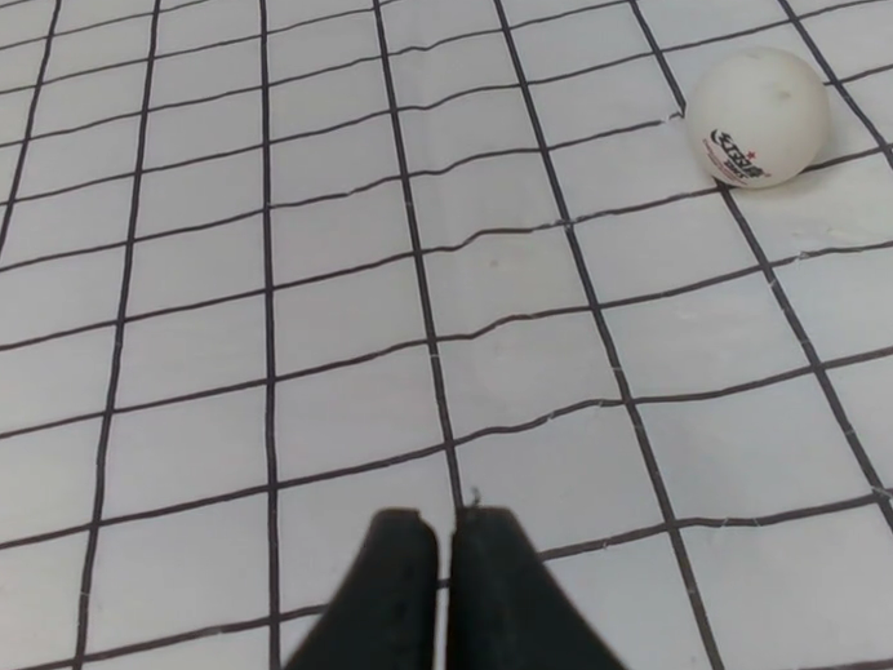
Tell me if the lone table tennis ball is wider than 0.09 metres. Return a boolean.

false

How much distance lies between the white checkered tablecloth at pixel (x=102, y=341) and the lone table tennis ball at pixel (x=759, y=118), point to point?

0.199 metres

